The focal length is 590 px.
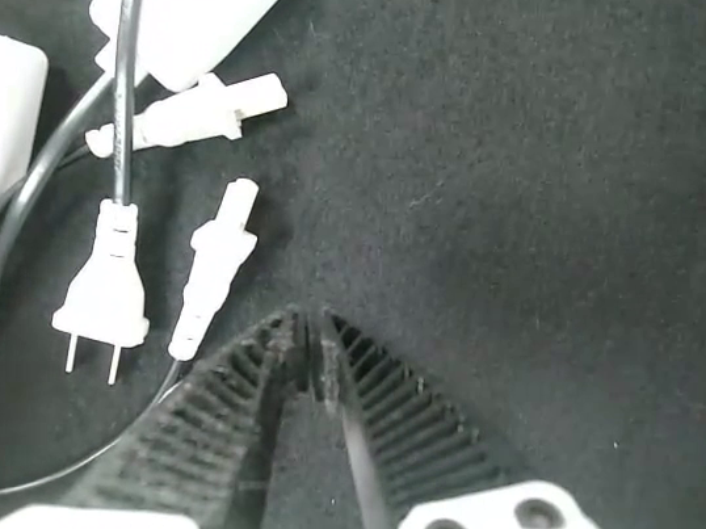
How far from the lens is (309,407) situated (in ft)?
0.58

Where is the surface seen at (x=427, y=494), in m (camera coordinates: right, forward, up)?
(0.010, 0.084, -0.032)

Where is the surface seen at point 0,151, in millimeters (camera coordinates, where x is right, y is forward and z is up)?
(-89, 151, 29)

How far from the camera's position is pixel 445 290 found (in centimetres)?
17.3

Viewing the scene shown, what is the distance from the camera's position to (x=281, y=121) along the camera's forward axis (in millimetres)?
168

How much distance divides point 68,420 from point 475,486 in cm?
13.7

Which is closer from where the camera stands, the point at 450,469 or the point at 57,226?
the point at 450,469

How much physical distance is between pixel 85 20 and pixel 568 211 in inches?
5.76

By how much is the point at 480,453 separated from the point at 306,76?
11.6 cm

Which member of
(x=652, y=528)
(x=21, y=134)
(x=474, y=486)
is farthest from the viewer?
(x=652, y=528)

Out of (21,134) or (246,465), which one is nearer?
(246,465)

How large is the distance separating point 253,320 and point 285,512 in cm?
5.8

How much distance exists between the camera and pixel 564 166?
169 millimetres

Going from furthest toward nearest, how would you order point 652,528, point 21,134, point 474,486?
point 652,528
point 21,134
point 474,486

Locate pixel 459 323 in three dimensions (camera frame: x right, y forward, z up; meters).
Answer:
(0.031, 0.174, -0.017)

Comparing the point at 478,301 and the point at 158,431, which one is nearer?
the point at 158,431

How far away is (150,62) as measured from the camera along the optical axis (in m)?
0.15

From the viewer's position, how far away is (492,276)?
172 mm

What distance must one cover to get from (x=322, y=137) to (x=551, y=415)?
10.5 centimetres

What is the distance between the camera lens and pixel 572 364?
17.5 cm

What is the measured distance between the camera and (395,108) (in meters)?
0.17

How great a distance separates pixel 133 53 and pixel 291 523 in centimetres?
13.8

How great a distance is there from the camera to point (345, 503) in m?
0.18
